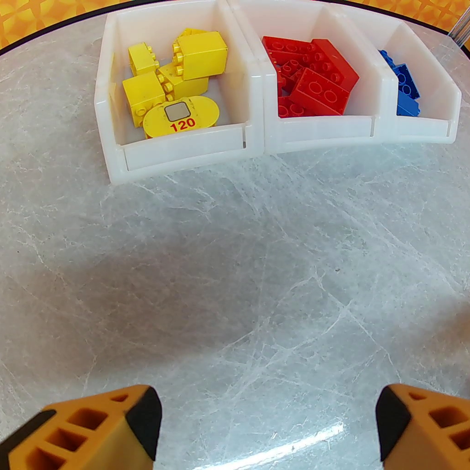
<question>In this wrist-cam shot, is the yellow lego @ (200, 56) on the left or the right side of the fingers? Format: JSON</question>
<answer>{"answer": "left"}</answer>
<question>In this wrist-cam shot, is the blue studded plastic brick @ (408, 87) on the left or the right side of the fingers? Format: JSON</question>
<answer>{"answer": "right"}</answer>
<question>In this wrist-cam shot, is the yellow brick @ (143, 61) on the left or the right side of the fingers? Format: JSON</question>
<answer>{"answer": "left"}</answer>
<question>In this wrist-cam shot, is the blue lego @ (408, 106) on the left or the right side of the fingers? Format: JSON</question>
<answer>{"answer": "right"}</answer>
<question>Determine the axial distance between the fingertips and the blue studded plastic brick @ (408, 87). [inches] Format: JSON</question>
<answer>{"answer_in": 11.4}</answer>
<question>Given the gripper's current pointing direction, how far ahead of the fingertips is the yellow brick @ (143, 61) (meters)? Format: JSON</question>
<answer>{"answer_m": 0.236}</answer>
